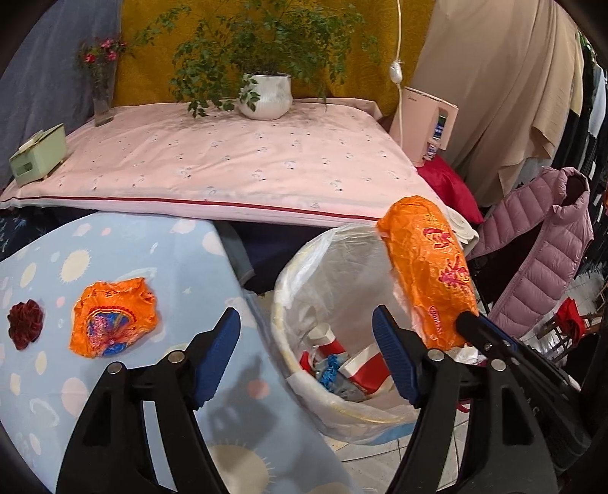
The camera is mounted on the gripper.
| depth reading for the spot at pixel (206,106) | 18.3 in |
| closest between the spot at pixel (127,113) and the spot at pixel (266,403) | the spot at pixel (266,403) |
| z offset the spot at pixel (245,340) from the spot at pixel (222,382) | 1.4 in |
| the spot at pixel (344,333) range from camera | 16.9 in |
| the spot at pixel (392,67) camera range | 17.5 in |
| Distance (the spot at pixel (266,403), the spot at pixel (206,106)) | 23.6 in |
